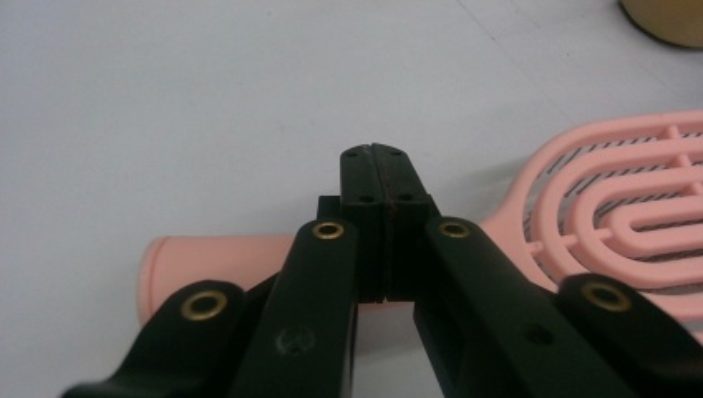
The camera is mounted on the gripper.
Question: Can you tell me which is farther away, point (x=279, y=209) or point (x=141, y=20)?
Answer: Point (x=141, y=20) is more distant.

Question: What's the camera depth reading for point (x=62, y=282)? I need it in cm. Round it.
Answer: I'd estimate 13 cm.

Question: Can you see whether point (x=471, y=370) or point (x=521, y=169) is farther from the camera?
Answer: My answer is point (x=521, y=169).

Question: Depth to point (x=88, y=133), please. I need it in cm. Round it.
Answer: Around 16 cm.

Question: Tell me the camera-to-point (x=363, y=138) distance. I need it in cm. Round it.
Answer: I'd say 16 cm.

